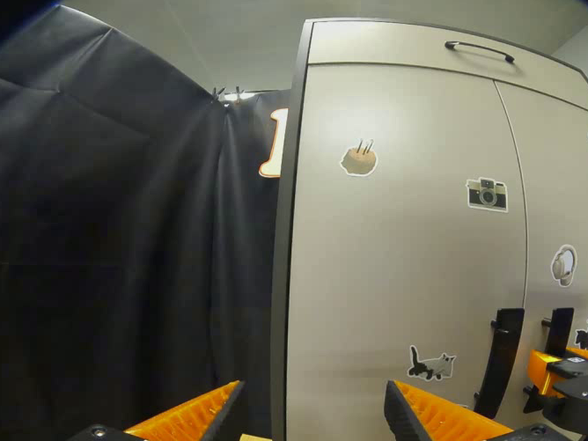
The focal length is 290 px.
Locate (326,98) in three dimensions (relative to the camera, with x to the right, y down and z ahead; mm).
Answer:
(34, -167, 306)

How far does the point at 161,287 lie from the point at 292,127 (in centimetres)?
60.8

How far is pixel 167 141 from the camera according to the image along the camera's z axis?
2.493ft

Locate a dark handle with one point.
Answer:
(479, 48)

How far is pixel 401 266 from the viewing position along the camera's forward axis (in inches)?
9.76

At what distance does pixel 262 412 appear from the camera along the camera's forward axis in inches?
28.83

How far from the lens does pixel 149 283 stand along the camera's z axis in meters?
0.642

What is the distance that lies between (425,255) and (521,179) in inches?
6.37

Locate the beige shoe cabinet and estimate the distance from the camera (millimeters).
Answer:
(389, 293), 245 millimeters

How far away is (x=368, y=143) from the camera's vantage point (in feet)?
0.924

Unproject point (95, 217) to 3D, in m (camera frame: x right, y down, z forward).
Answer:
(-0.433, -0.026, 0.506)

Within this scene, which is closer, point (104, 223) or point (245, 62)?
point (104, 223)

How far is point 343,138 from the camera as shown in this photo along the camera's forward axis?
28.8 cm

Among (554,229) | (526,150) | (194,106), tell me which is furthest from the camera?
(194,106)

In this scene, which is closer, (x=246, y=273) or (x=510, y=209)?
(x=510, y=209)

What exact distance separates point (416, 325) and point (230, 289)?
731mm

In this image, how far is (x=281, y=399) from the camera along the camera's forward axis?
0.789ft

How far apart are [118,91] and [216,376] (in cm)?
103.1

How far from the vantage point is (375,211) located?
0.264 meters
